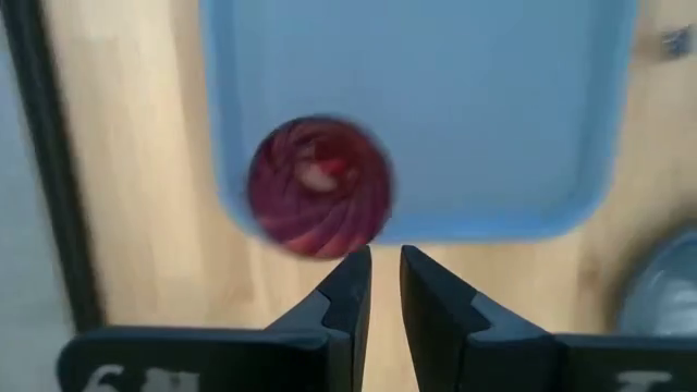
<question>Where along the depth axis is the point at 497,154, counting from the camera (mm)? A rough figure will do. Don't use digits.</question>
<answer>three hundred twenty-six millimetres</answer>
<question>Say whether the point at 636,323 is located less than 190 millimetres from the camera that shot this. (Y/N)</question>
<answer>N</answer>
<question>Tell me the depth offset from the point at 268,341 to the point at 442,360. Report lengths in mm. A rough figure will do. Don't use digits.</question>
<answer>thirty-four millimetres</answer>
